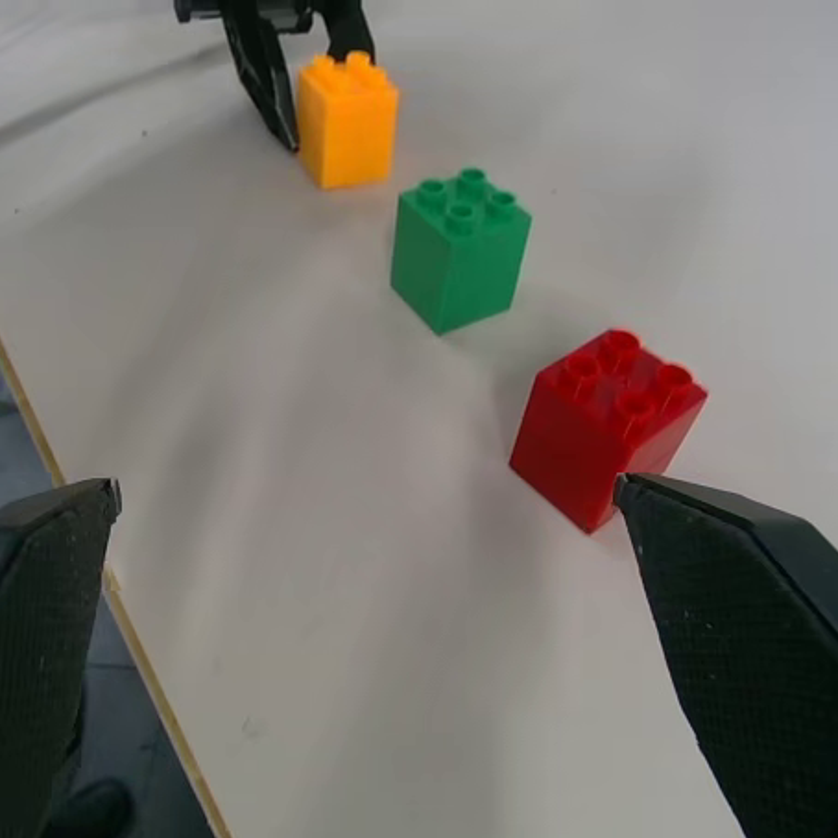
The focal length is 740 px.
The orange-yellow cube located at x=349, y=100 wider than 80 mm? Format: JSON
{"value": false}
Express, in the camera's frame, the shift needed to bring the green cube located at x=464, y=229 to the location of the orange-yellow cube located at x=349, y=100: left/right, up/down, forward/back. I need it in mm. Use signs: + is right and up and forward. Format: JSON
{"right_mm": -33, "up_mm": 64, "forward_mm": 54}
